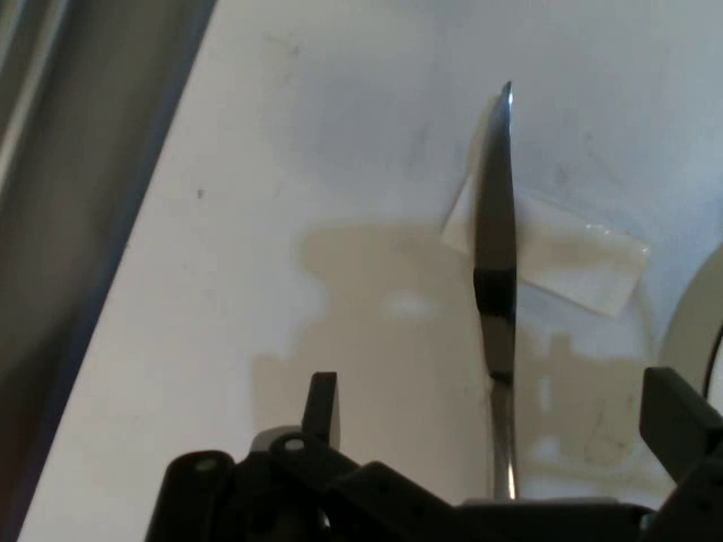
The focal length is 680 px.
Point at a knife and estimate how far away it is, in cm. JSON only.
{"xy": [495, 236], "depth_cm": 27.6}
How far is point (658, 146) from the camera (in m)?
0.268
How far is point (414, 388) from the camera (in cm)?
29.6
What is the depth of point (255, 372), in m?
0.315
